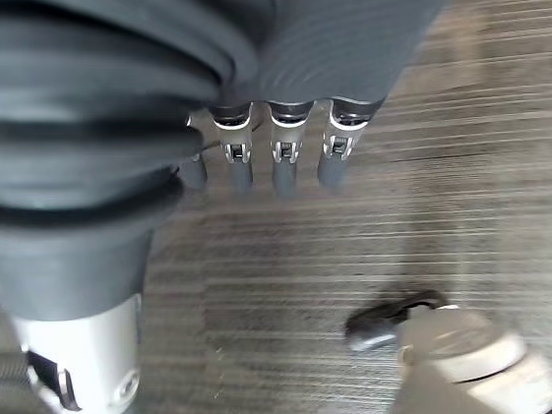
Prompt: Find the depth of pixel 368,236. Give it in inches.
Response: Roughly 23.0 inches.

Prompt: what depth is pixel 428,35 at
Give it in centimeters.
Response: About 61.0 centimeters from the camera.

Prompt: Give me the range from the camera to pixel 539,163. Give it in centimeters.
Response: I'd estimate 55.4 centimeters.

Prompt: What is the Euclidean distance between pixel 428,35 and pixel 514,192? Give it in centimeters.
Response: approx 31.9 centimeters

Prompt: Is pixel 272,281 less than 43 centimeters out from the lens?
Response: No.

